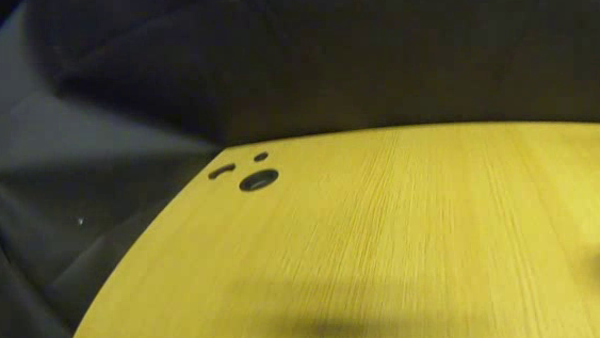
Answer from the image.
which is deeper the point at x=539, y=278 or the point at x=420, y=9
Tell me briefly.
The point at x=420, y=9, it's more distant.
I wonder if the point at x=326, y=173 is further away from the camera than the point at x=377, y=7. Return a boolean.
true
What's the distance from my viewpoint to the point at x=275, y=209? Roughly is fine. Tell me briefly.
The camera is 15 inches from the point at x=275, y=209.
